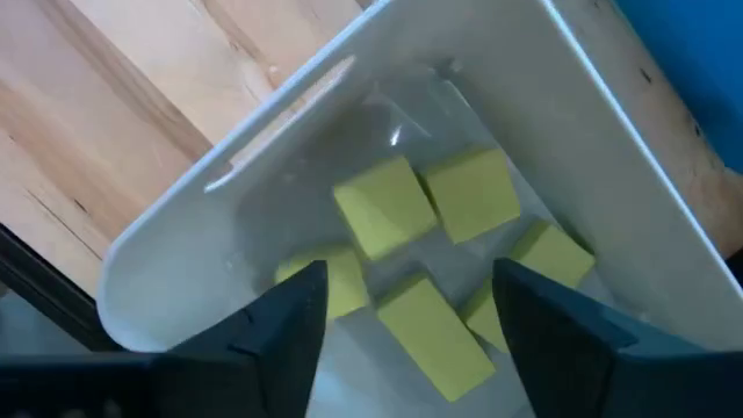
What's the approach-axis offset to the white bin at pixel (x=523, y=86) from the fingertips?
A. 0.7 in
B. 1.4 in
B. 1.4 in
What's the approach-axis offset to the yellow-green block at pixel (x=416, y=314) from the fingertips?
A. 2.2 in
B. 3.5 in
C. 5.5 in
A. 2.2 in
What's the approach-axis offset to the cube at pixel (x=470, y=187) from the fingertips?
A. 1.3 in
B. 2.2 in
B. 2.2 in
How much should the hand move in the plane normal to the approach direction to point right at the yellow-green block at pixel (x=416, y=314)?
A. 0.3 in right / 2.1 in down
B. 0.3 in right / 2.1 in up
A. 0.3 in right / 2.1 in down
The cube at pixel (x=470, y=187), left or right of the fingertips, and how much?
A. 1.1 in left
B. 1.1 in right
B. 1.1 in right
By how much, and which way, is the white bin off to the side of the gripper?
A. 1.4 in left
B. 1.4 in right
B. 1.4 in right
